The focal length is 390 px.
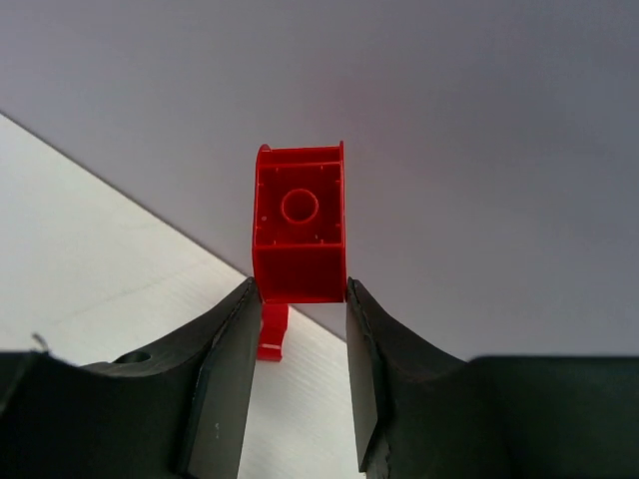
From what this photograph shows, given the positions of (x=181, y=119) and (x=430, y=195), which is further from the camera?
(x=181, y=119)

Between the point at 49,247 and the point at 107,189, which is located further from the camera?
the point at 107,189

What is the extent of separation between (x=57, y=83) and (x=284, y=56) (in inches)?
7.09

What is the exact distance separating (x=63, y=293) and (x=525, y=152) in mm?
266

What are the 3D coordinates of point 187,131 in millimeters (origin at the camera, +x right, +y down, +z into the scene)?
(-76, -65, 223)

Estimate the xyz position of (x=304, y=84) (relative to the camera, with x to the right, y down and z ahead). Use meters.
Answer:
(-0.007, -0.070, 0.169)

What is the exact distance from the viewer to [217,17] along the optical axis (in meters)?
0.168

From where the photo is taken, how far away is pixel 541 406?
3.2 centimetres

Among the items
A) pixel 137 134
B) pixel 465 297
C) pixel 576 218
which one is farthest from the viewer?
pixel 137 134

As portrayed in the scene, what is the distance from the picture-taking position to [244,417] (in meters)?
0.120

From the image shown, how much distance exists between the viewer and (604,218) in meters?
0.145

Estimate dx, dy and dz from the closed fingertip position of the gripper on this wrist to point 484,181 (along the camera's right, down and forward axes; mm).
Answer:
(73, -43, 9)

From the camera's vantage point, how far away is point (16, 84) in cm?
27.4

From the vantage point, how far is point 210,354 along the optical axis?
0.262 ft

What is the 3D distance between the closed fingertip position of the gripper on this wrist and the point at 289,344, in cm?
13.1

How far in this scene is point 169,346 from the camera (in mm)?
84

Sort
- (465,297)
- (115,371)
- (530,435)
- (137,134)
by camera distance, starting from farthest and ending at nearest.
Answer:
(137,134) > (465,297) > (115,371) > (530,435)

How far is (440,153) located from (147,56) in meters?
0.157

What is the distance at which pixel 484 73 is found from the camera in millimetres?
134

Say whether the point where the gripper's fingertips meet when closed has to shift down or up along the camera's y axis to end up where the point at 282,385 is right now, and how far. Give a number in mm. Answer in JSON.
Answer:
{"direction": "down", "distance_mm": 74}

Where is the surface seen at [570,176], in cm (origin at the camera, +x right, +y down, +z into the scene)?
(9.2, -2.5, 14.2)

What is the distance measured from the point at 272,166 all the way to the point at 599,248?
13.3 cm

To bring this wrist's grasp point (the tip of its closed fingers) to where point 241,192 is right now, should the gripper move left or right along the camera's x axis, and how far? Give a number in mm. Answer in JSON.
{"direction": "left", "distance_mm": 41}

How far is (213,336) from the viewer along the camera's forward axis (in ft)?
0.296

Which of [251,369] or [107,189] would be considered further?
[107,189]

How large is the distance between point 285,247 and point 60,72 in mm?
218
